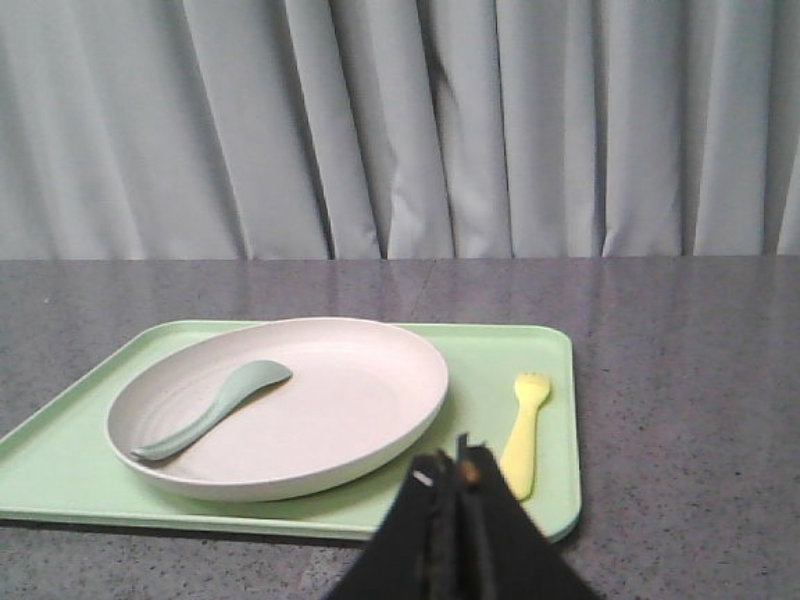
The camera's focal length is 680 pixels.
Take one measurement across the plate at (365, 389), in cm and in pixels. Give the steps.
True span ≈ 21.6 cm
Edge pixels: (111, 443), (448, 376)
Apparent span = √((448 − 111)² + (443 − 376)²) = 344 px
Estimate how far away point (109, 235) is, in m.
0.874
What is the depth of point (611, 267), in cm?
76.2
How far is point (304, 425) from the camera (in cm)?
47.1
